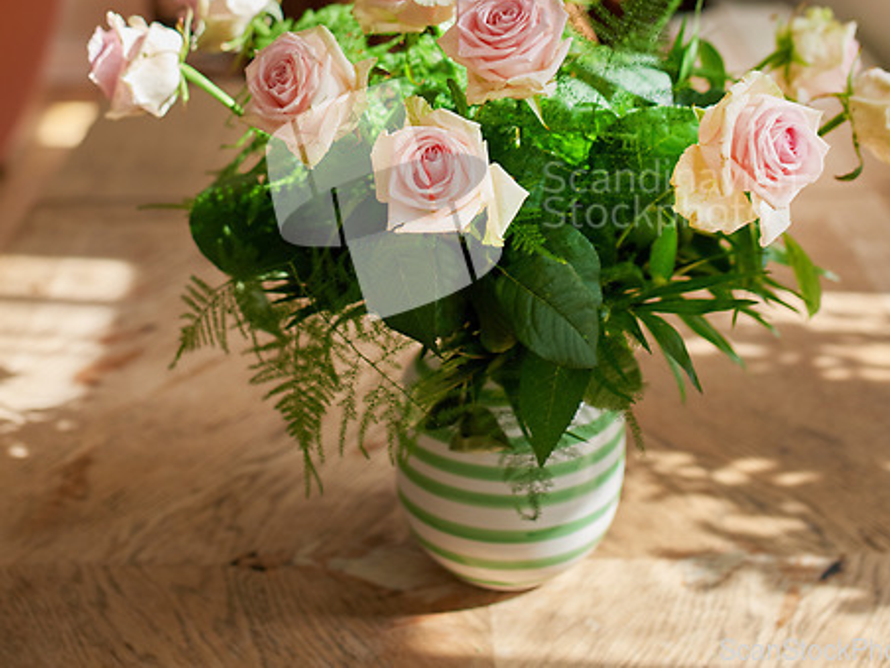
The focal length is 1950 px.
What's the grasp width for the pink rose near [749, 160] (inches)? Approximately 3.0in.
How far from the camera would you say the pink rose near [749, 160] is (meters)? Approximately 1.251m.
